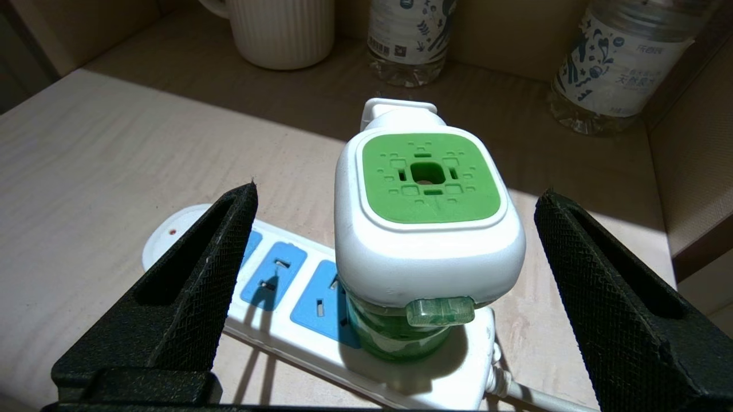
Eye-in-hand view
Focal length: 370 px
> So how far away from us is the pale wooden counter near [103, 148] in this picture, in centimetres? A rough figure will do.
26 centimetres
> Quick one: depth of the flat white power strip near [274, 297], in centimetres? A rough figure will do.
16 centimetres
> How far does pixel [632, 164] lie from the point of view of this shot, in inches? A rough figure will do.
11 inches
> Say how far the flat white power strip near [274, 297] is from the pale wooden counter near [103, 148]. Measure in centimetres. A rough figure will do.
19 centimetres
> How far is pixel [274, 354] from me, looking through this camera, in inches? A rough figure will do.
7 inches
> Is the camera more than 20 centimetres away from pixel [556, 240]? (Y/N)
N
